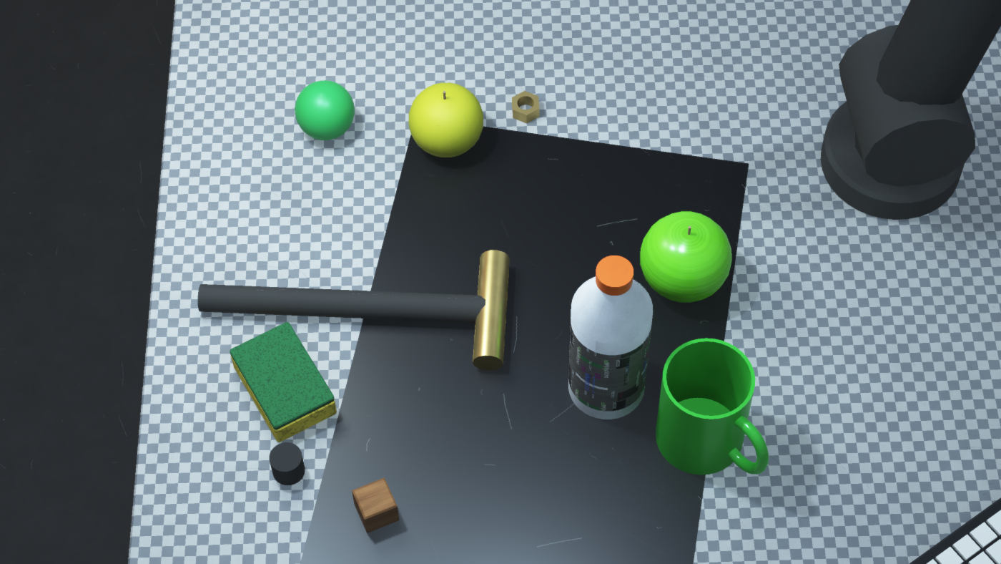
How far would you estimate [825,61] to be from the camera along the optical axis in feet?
6.107

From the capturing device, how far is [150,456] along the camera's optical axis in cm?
163.9

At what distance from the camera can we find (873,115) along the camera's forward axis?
167.7 cm

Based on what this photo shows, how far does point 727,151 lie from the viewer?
1805 mm

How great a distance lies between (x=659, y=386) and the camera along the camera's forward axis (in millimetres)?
1670

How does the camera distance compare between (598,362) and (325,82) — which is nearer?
(598,362)

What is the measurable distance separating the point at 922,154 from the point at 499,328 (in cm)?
40.8

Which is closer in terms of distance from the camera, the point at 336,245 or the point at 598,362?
the point at 598,362

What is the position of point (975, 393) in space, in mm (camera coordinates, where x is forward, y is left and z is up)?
(1663, -416, -97)

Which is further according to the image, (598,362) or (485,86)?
(485,86)

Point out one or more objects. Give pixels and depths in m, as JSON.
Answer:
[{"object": "hammer", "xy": [385, 305], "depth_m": 1.690}, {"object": "nut", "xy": [527, 101], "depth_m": 1.832}]

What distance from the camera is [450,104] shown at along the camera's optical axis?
1757 mm

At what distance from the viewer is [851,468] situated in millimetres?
1625

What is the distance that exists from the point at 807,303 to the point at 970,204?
193 millimetres

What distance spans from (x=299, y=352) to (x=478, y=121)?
28.5 cm

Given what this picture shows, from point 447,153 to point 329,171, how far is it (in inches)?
4.57

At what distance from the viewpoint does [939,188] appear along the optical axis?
5.701 ft

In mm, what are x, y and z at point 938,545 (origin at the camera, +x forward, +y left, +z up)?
(1571, -363, -218)
